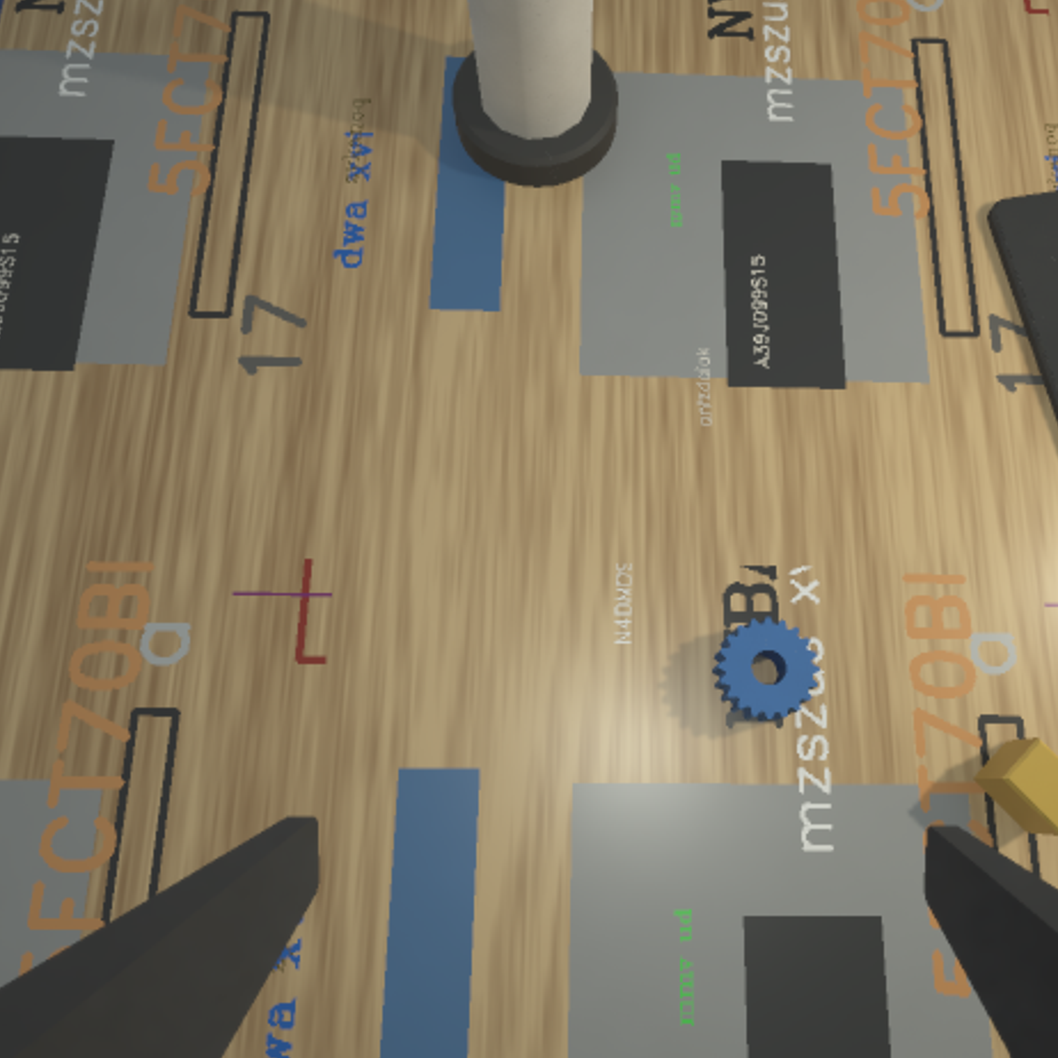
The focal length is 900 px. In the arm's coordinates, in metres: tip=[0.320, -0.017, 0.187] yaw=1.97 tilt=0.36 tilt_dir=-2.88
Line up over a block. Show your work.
Block: at (1033, 786)
Spot straight below the gripper: (594, 814)
Error right in the image ≈ 0.189 m
Error up in the image ≈ 0.015 m
Image right, in the arm's axes = (cos(yaw), sin(yaw)) = (cos(1.97), sin(1.97)) = (-0.389, 0.921)
Image up, in the arm's axes = (-sin(yaw), cos(yaw)) = (-0.921, -0.389)
Move = error right × image right + error up × image up = 0.189 × (-0.389, 0.921) + 0.015 × (-0.921, -0.389) = (-0.087, 0.168) m
Target = tip + move = (0.320, -0.017) + (-0.087, 0.168) = (0.233, 0.151) m
Distance to move = √((-0.087)² + 0.168²) = 0.189 m
Lined up already (within 0.02 m)? 0.189 ≥ 0.02, so no
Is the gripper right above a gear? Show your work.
Gear: at (784, 660)
Spot straight below the gripper: (594, 814)
Error right in the image ≈ 0.086 m
Error up in the image ≈ 0.069 m
Image right, in the arm's axes = (cos(yaw), sin(yaw)) = (cos(1.97), sin(1.97)) = (-0.389, 0.921)
Image up, in the arm's axes = (-sin(yaw), cos(yaw)) = (-0.921, -0.389)
Move = error right × image right + error up × image up = 0.086 × (-0.389, 0.921) + 0.069 × (-0.921, -0.389) = (-0.097, 0.052) m
Target = tip + move = (0.320, -0.017) + (-0.097, 0.052) = (0.223, 0.035) m
Distance to move = √((-0.097)² + 0.052²) = 0.110 m
Lined up (within 0.02 m)? 0.110 ≥ 0.02, so no
